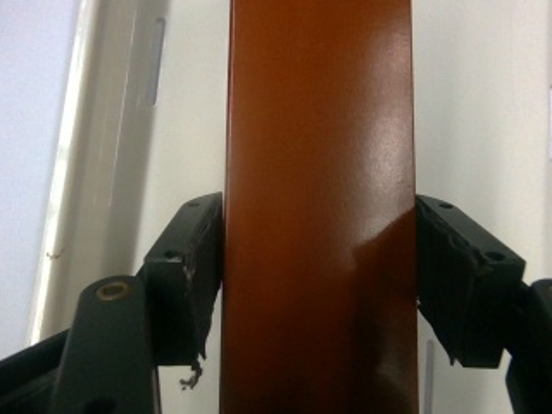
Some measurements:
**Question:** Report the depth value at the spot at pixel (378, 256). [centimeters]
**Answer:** Looks like 8.0 centimeters.

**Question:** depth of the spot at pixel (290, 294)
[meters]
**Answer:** Roughly 0.079 meters from the viewpoint.

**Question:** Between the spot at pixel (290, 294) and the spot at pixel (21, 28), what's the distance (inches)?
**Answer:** Straight line: 5.6 inches.

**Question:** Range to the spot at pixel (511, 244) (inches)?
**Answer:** The depth is 6.3 inches.

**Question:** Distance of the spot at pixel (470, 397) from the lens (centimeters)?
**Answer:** It's roughly 15.1 centimeters from the lens.

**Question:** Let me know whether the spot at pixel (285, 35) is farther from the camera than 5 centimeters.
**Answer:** Yes

